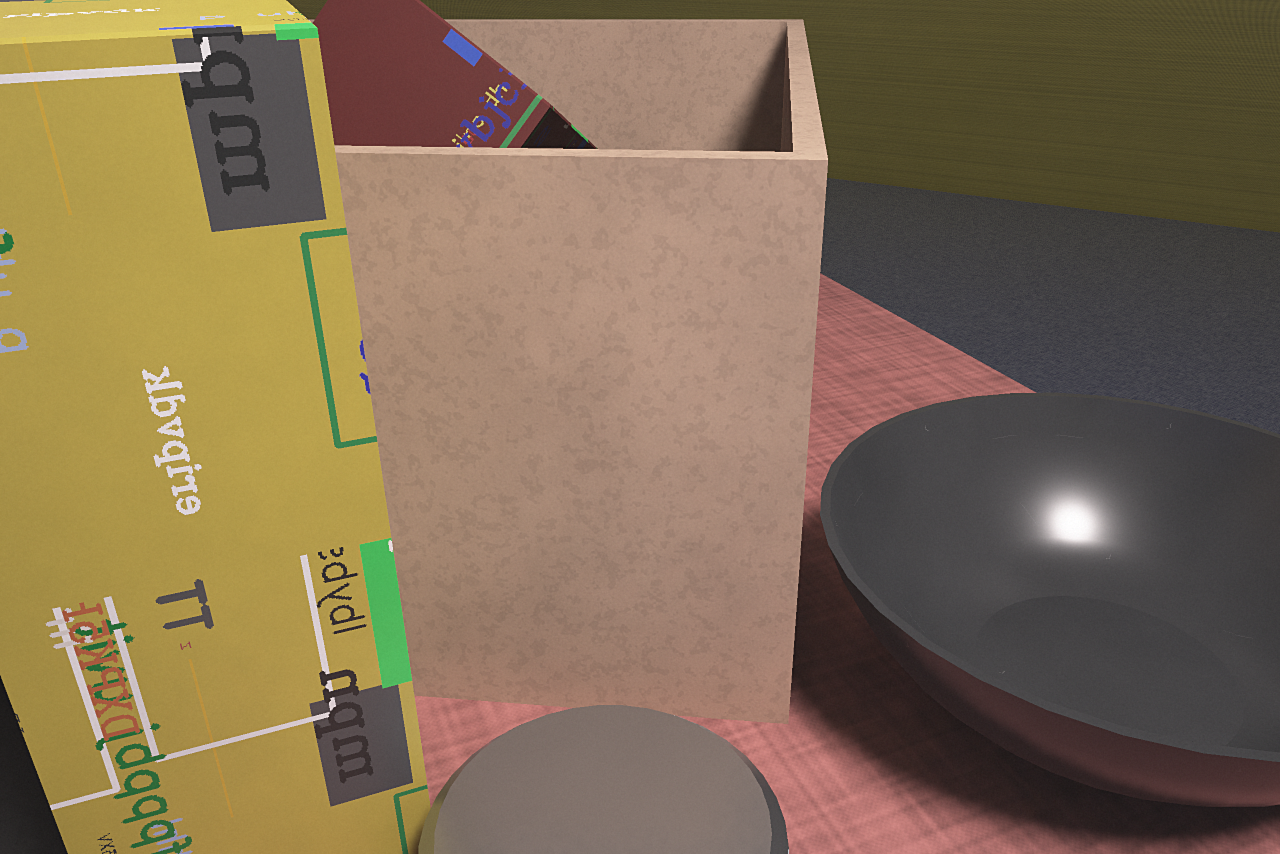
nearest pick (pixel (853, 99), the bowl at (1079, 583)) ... The bowl at (1079, 583)
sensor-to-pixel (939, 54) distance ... 3.22 metres
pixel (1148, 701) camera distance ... 0.31 metres
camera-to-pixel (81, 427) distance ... 0.18 metres
